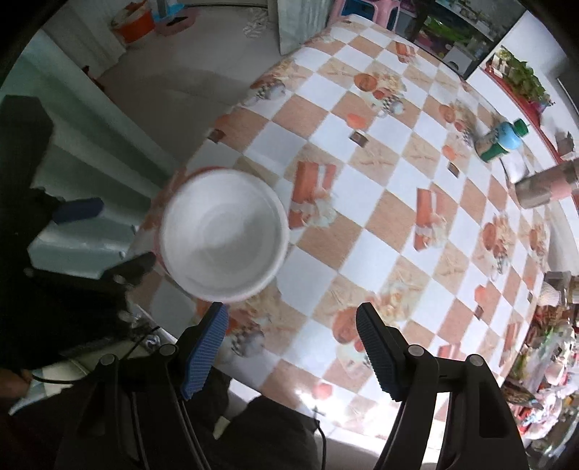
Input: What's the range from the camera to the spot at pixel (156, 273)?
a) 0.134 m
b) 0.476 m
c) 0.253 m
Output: c)
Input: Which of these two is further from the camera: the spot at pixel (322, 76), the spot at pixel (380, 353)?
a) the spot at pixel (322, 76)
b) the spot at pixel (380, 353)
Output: a)
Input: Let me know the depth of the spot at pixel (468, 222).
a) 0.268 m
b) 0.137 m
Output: a)
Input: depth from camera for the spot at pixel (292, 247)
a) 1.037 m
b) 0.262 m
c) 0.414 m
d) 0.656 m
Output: b)
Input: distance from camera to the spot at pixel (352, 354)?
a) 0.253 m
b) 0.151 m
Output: a)
